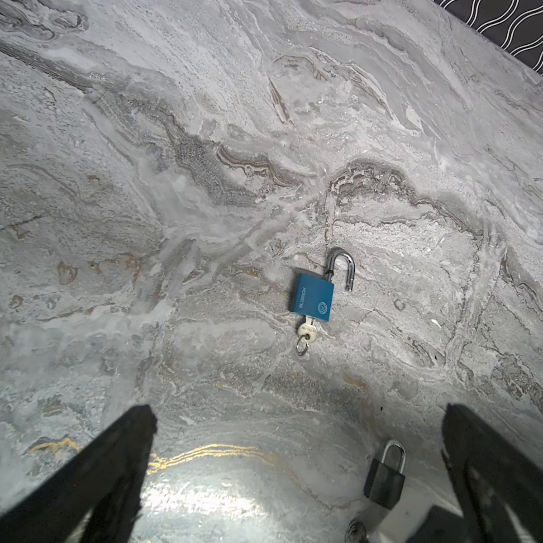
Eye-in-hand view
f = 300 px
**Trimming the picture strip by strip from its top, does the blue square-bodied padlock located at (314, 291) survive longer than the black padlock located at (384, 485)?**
no

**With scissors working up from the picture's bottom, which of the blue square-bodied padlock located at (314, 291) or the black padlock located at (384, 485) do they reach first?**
the black padlock

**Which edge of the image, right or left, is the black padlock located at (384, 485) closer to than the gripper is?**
right

